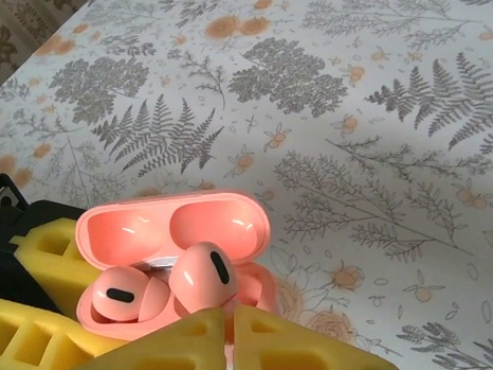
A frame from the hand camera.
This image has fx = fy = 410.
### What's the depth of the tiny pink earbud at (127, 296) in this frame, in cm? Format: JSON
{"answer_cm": 11.3}

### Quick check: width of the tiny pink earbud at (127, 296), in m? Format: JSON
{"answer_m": 0.020}

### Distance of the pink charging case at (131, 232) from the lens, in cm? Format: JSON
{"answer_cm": 12.5}

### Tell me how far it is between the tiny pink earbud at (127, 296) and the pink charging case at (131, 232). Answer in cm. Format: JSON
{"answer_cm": 2.0}

